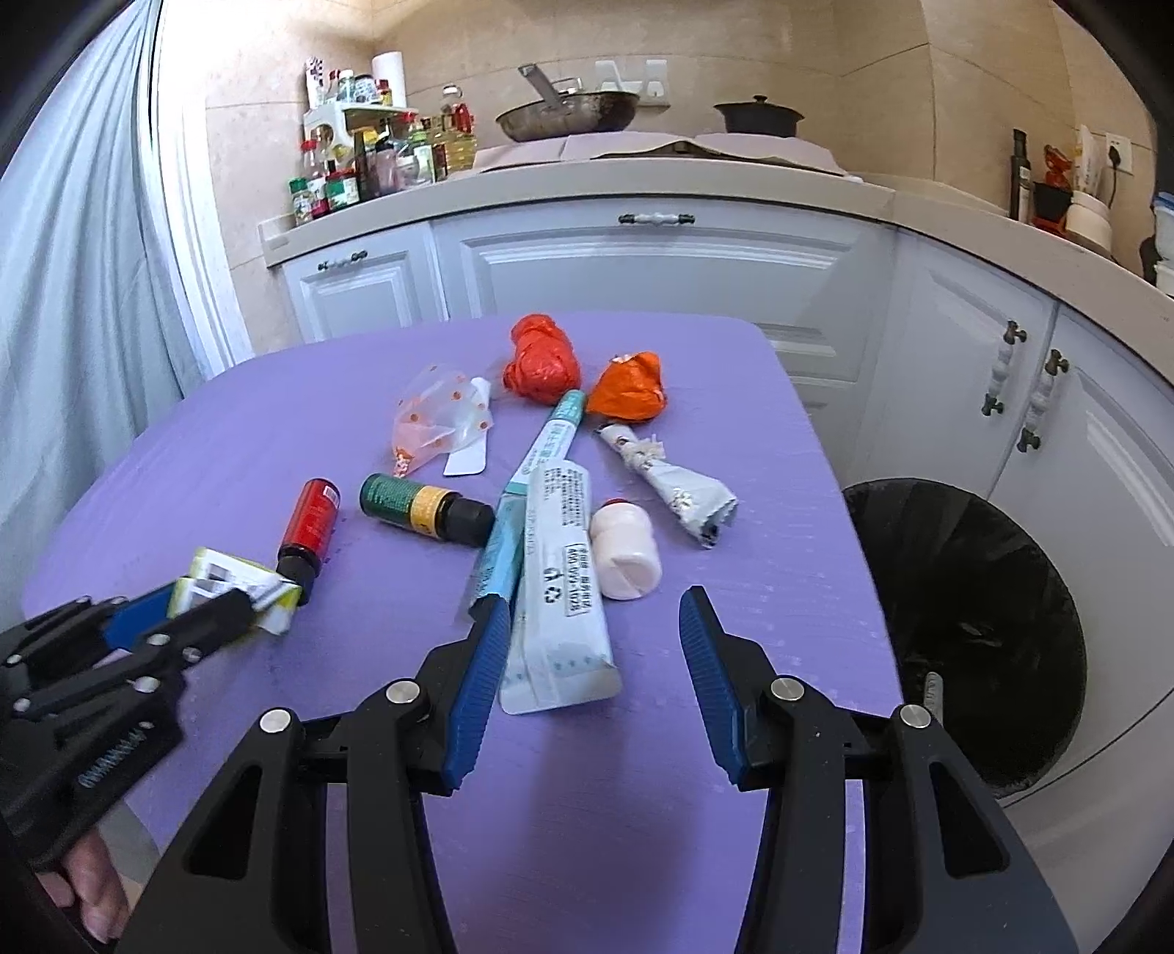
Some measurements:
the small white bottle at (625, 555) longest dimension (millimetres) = 40
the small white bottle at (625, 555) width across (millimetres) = 24
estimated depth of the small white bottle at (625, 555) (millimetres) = 158
